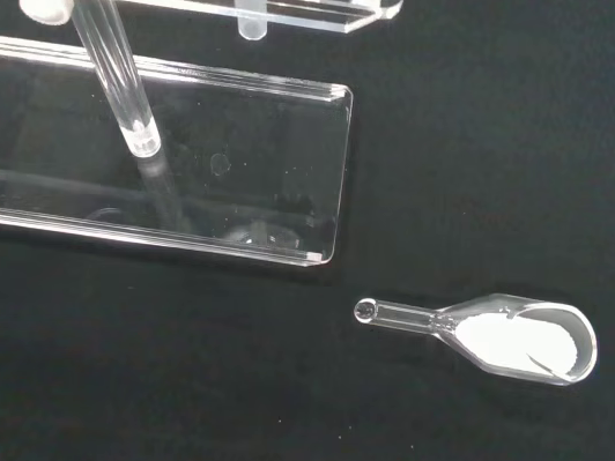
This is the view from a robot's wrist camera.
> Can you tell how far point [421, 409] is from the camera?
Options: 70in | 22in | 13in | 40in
13in
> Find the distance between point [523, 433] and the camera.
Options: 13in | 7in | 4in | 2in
13in
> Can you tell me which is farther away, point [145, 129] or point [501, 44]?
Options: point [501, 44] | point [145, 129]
point [501, 44]
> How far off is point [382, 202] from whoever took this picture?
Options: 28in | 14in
14in
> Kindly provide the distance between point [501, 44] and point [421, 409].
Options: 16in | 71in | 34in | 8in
8in
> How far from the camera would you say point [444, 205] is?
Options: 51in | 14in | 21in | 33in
14in
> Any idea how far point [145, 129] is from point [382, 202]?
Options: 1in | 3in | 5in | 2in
5in
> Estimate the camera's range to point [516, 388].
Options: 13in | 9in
13in
